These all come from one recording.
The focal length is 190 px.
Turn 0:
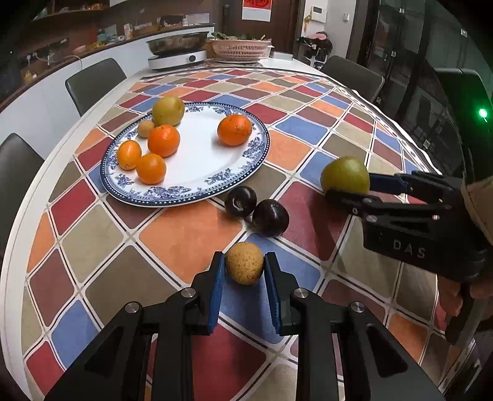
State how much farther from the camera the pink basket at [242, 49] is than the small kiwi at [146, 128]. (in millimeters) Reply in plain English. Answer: 292 mm farther.
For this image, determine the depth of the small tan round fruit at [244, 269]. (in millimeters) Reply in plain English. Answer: Maybe 111 mm.
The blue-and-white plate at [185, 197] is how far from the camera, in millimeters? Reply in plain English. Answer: About 159 mm from the camera.
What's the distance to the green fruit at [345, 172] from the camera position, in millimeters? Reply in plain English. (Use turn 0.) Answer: Depth: 146 mm.
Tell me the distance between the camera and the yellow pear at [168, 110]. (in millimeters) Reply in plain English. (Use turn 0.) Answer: About 222 mm from the camera.
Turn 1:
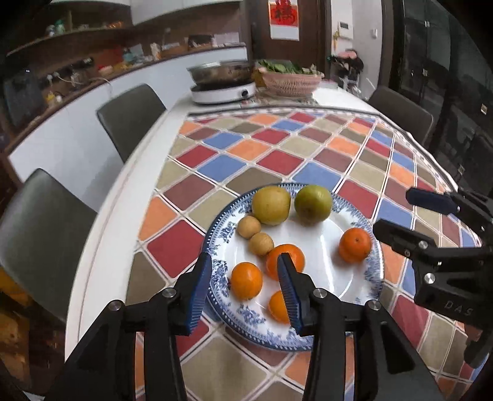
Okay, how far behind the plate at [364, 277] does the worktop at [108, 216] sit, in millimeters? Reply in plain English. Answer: 106 mm farther.
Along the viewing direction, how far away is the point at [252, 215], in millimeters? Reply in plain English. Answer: Estimated at 249 mm.
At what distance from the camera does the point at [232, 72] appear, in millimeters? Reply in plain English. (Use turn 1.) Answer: 509 mm, roughly.
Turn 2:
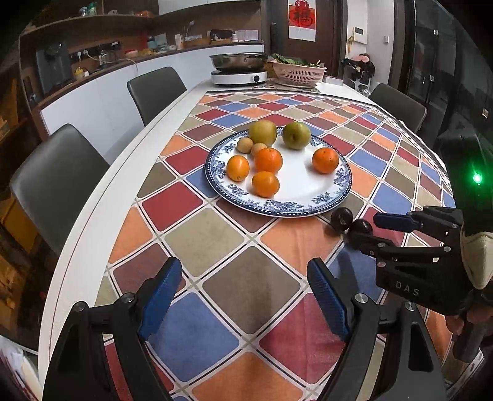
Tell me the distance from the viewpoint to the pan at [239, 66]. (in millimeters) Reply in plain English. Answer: About 609 mm.
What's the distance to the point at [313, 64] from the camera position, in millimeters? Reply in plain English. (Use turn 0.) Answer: 1518 mm.
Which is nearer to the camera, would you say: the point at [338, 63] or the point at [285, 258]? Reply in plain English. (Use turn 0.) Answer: The closer one is the point at [285, 258].
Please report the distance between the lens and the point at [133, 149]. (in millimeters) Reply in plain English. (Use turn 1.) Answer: 607 mm from the camera.
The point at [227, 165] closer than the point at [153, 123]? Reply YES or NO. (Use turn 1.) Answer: YES
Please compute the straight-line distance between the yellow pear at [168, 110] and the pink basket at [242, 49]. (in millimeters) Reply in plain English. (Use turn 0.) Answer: roughly 543 mm
